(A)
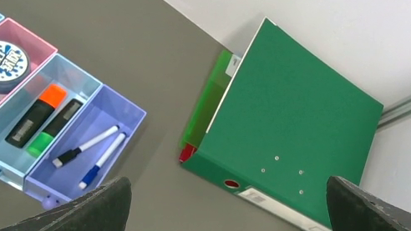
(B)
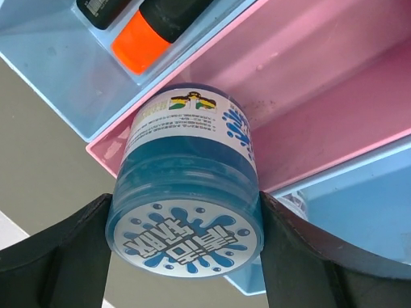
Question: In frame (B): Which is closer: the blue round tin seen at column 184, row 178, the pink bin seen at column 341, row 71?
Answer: The blue round tin

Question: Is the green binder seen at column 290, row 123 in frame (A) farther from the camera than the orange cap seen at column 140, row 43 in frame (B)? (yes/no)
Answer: Yes

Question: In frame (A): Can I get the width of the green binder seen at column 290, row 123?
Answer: Approximately 34.4 cm

